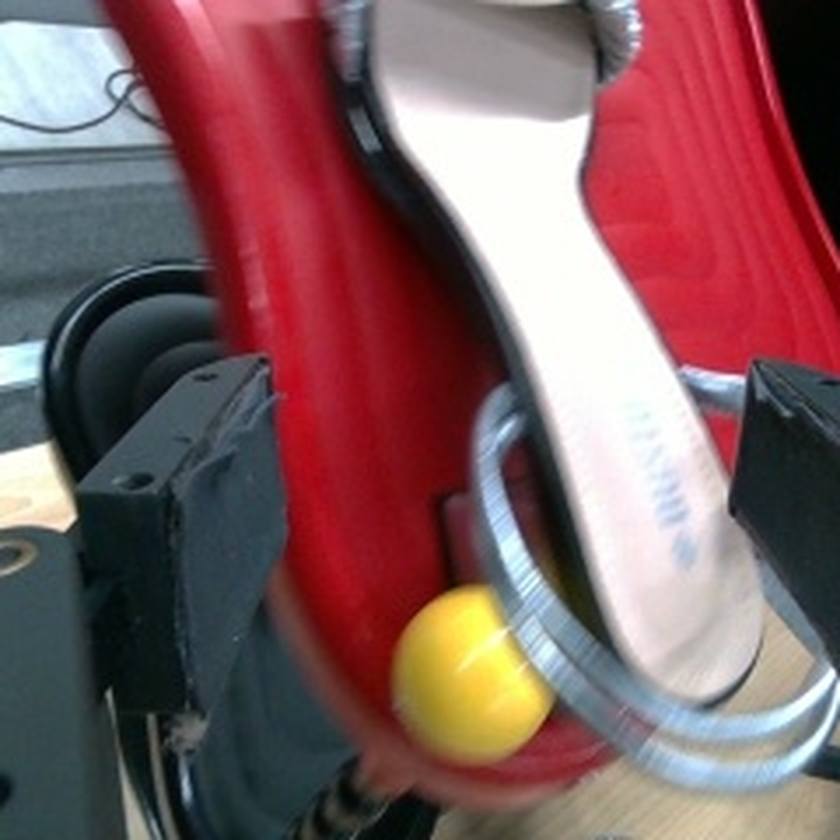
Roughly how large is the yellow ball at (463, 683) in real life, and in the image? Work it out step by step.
Physical span ≈ 3.1 cm
Edge pixels: (421, 611), (505, 756)
Span in pixels = √((505 - 421)² + (756 - 611)²) = 168 px
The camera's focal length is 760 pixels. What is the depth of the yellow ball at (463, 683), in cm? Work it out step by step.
Distance from the camera = focal length · physical span / span in pixels = 760 · 3.1 / 168 = 14.0 cm
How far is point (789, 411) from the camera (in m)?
0.092
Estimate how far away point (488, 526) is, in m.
0.134
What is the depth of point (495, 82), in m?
0.205
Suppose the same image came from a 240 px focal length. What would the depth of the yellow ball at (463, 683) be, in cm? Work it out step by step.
Distance from the camera = focal length · physical span / span in pixels = 240 · 3.1 / 168 = 4.4 cm
